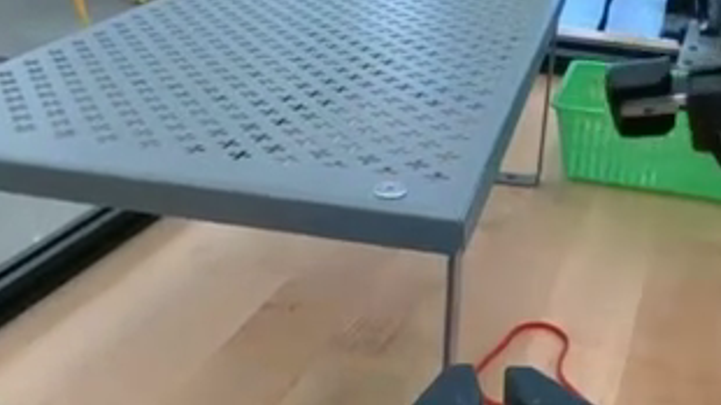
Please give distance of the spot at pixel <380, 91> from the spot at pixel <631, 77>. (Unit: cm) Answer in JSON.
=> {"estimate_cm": 17.2}
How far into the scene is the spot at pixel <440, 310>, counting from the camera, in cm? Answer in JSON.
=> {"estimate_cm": 39.8}
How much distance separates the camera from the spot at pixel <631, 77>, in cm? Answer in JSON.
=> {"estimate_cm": 39.5}
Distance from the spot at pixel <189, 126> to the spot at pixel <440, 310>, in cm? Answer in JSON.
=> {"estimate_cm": 18.7}
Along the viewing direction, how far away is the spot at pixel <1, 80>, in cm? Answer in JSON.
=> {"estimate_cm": 31.0}
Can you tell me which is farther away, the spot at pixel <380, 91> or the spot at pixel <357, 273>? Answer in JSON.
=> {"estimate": "spot at pixel <357, 273>"}
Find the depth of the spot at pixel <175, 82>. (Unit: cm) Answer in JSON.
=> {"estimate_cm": 30.6}
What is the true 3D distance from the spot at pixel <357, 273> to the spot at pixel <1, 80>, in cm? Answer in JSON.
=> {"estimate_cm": 20.4}
